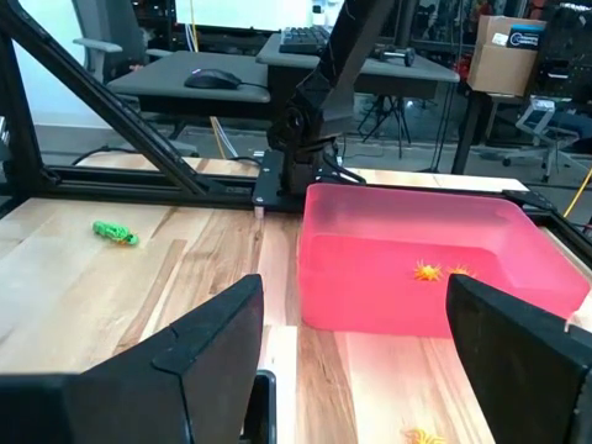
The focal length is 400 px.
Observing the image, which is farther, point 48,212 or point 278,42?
point 278,42

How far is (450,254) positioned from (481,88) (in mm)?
1846

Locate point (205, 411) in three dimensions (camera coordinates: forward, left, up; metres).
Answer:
(0.067, 0.015, -0.031)

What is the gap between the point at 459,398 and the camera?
301mm

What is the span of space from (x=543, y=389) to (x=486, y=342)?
0.018 meters

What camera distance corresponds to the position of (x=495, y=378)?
78mm

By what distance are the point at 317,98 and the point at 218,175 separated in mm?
207

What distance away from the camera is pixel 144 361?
0.062 meters

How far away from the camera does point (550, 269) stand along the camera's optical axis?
0.372 metres

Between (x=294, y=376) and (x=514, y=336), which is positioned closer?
(x=514, y=336)

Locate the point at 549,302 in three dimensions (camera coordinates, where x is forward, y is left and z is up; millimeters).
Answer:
(330, -219, -70)

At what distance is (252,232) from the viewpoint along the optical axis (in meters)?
0.509

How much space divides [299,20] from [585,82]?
1.793m

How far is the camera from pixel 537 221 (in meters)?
0.563

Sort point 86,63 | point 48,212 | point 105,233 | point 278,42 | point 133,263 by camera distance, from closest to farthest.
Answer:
point 133,263
point 105,233
point 48,212
point 278,42
point 86,63

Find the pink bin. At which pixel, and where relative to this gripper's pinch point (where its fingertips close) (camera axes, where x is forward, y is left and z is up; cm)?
(416, 267), offset (35.0, -12.2, -3.4)

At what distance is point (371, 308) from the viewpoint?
346mm

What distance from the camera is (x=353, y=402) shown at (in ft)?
0.974
